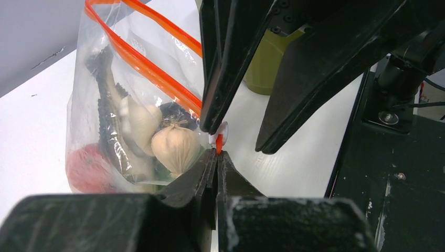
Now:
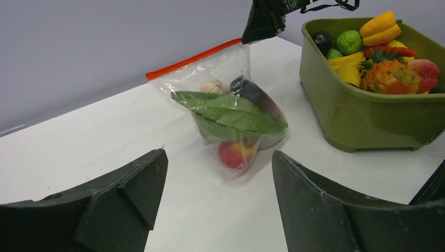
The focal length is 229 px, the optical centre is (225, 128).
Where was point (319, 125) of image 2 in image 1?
hidden
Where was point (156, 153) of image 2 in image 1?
on the gripper
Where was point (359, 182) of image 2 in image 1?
hidden
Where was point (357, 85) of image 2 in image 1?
hidden
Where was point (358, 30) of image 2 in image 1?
out of view
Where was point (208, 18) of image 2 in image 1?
out of view
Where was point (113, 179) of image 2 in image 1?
on the gripper
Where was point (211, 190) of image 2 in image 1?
hidden
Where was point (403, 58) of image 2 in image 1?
out of view
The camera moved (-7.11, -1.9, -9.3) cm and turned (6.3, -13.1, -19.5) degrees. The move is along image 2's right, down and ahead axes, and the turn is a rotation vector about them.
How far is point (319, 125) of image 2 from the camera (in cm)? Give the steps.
Same point in image 1: hidden, so can't triangulate
Depth ≈ 56.9 cm
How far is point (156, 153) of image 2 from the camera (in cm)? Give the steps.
Same point in image 1: it moves with the camera, so can't triangulate
Depth ≈ 13.5 cm
